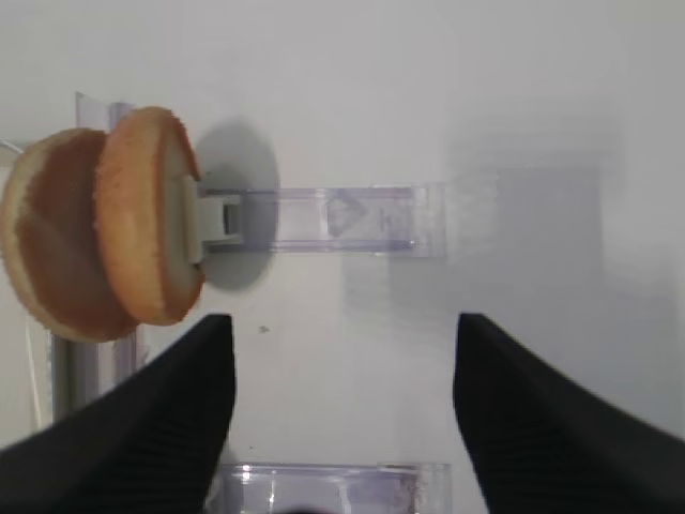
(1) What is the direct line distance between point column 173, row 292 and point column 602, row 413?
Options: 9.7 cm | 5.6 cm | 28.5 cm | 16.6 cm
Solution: 16.6 cm
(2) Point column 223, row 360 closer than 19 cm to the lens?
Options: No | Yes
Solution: Yes
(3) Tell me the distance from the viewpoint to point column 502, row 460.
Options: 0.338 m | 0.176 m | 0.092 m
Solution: 0.092 m
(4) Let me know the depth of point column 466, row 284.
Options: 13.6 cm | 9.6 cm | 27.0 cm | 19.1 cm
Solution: 27.0 cm
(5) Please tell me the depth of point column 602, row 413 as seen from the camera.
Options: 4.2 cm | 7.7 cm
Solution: 7.7 cm
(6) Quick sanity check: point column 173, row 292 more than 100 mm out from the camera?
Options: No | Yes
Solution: Yes
